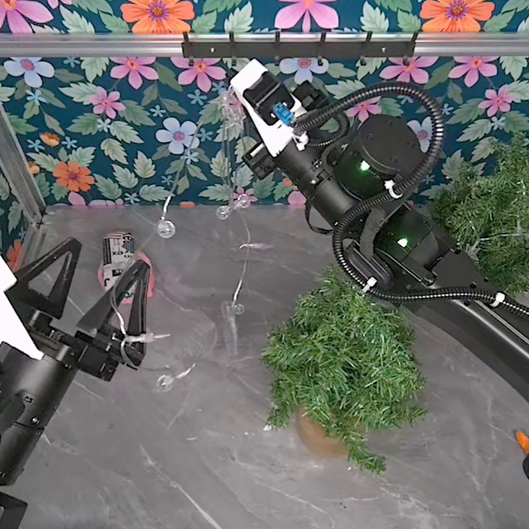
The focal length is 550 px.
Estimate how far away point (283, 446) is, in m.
0.90
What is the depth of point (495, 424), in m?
0.92
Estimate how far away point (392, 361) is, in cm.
65.1
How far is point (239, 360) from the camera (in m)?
0.98
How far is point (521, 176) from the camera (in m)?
0.74
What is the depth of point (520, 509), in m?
0.83
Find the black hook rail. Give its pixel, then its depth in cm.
(231, 51), 93.3 cm
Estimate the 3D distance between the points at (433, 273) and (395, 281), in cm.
3.4
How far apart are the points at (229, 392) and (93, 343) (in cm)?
54.5
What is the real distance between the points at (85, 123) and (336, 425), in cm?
75.5
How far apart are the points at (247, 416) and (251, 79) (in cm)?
62.4
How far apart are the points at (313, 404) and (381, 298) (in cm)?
22.8
